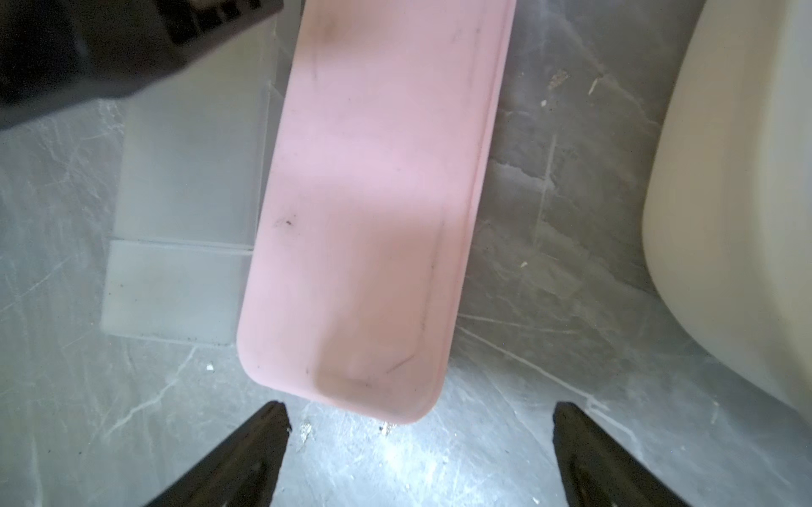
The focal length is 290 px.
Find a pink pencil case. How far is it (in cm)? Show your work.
Position in the image: (373, 197)
Opposite edges: (269, 175), (476, 216)
Span in the image = √((476 − 269)² + (216 − 175)²) = 211 px
Actual span ≈ 8.9 cm
Depth = focal length × actual span / span in the image = 290 × 8.9 / 211 = 12.2 cm
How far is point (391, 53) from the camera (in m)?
0.12
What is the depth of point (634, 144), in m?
0.13
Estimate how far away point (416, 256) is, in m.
0.11
